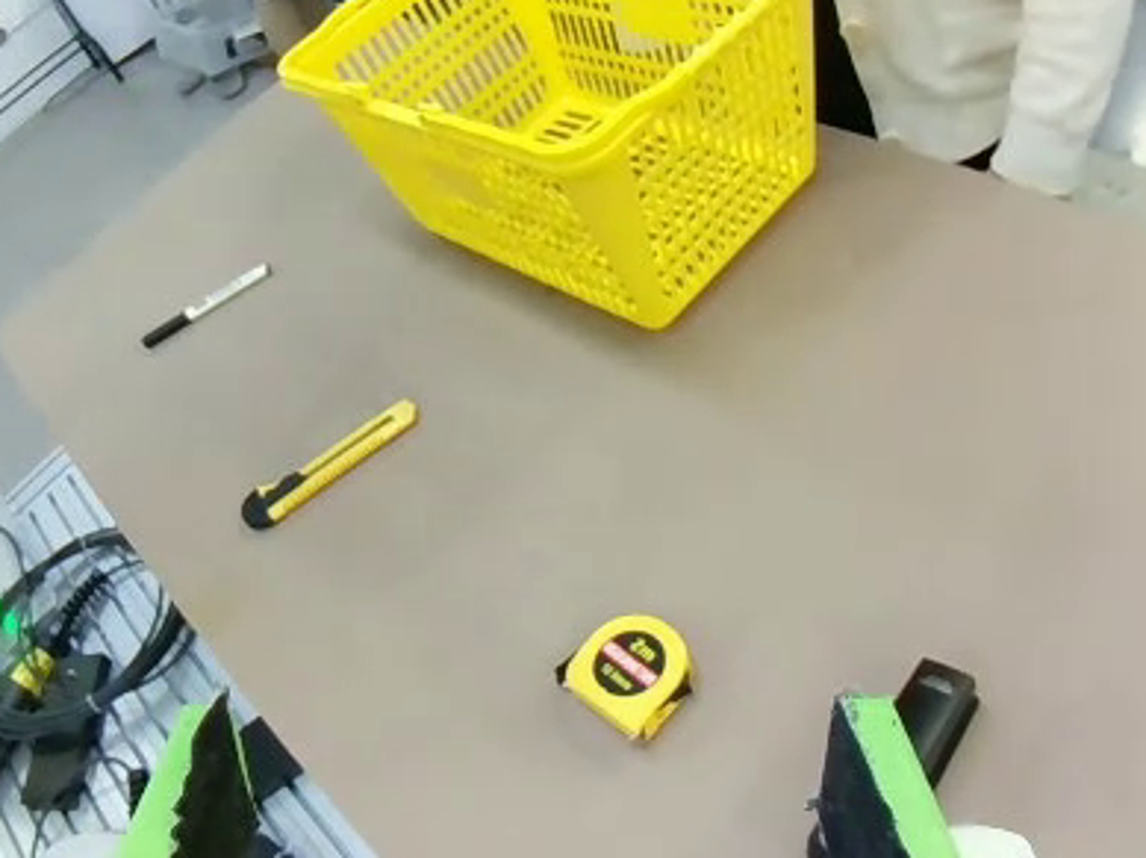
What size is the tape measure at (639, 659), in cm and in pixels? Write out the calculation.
True span ≈ 5.7 cm
Edges: (598, 711), (667, 626)
Span in pixels = √((667 − 598)² + (711 − 626)²) = 109 px
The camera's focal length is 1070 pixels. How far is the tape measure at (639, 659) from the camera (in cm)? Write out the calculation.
Depth = focal length × true span / span in pixels = 1070 × 5.7 / 109 = 56.0 cm
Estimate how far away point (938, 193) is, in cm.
69.9
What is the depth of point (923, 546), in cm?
54.1
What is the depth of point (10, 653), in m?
0.92
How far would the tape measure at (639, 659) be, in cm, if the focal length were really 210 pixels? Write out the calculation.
Depth = focal length × true span / span in pixels = 210 × 5.7 / 109 = 11.0 cm
